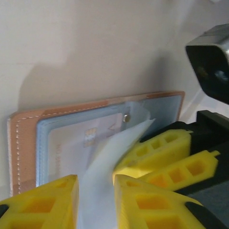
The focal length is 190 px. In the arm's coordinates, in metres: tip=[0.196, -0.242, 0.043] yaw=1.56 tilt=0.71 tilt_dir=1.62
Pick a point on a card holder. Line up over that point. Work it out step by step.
Card holder: pixel (19, 143)
Where the gripper would land: (68, 161)
Offset right in the image ≈ -0.024 m
Offset up in the image ≈ 0.022 m
Image right, in the arm's axes = (cos(yaw), sin(yaw)) = (cos(1.56), sin(1.56)) = (0.011, 1.000)
Image up, in the arm's axes = (-sin(yaw), cos(yaw)) = (-1.000, 0.011)
Move = offset right × image right + offset up × image up = -0.024 × (0.011, 1.000) + 0.022 × (-1.000, 0.011) = (-0.022, -0.024) m
New position = tip + move = (0.196, -0.242) + (-0.022, -0.024) = (0.174, -0.266) m
Length of the move = √((-0.022)² + (-0.024)²) = 0.033 m
Already lined up (within 0.02 m)? 0.033 ≥ 0.02, so no
